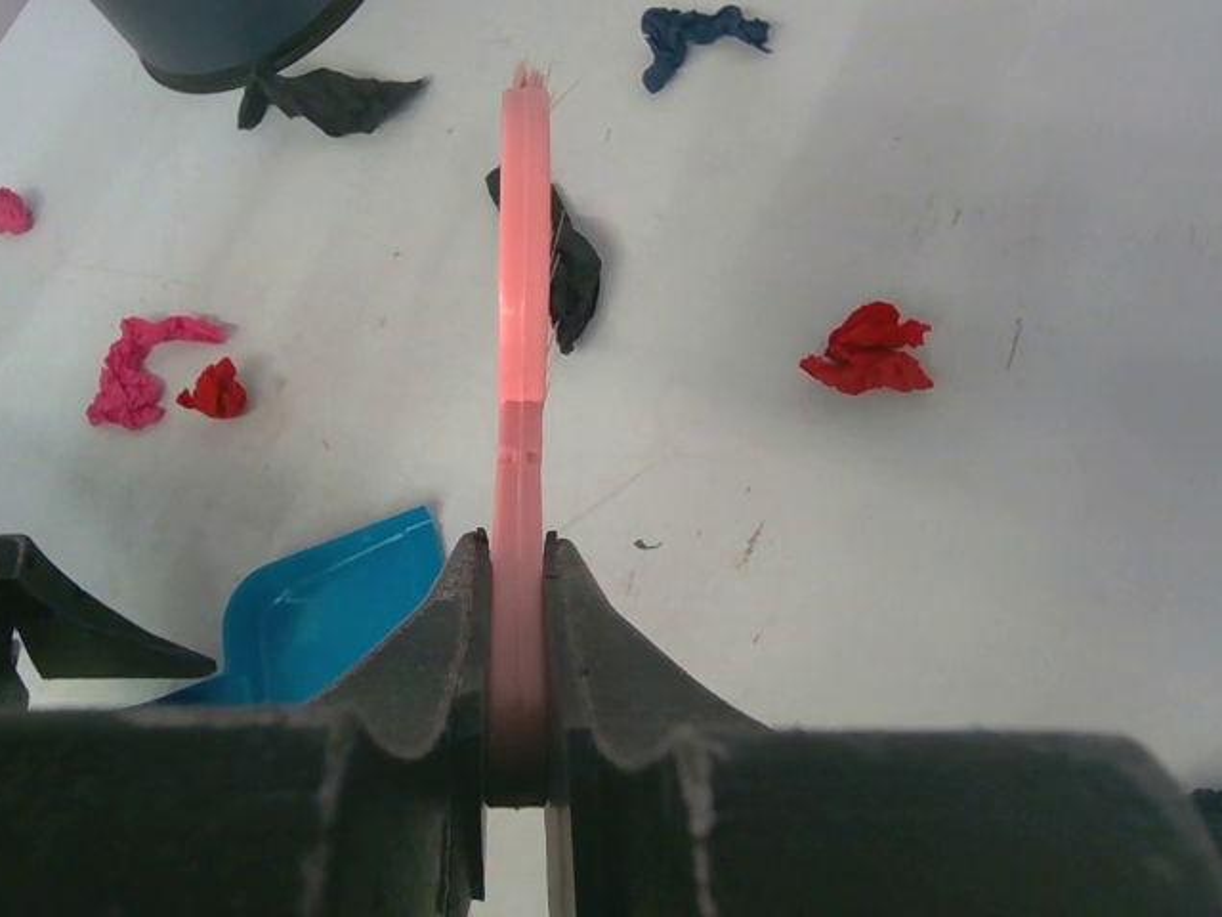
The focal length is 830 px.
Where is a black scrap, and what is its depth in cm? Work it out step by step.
Position in the image: (350, 104)
Opposite edges: (329, 134), (335, 71)
Span in pixels = √((335 - 329)² + (134 - 71)²) = 63 px
Physical span ≈ 4.1 cm
Depth = focal length · physical span / span in pixels = 830 · 4.1 / 63 = 54.0 cm
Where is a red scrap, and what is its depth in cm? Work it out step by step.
Position in the image: (867, 363)
Opposite edges: (862, 307), (867, 390)
Span in pixels = √((867 - 862)² + (390 - 307)²) = 83 px
Physical span ≈ 3.8 cm
Depth = focal length · physical span / span in pixels = 830 · 3.8 / 83 = 38.0 cm
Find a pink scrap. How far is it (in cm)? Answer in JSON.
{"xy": [125, 405], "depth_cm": 50.3}
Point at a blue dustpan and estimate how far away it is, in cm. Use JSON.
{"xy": [310, 612], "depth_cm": 41.6}
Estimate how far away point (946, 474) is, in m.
0.340
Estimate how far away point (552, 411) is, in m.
0.412
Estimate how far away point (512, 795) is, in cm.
10.7
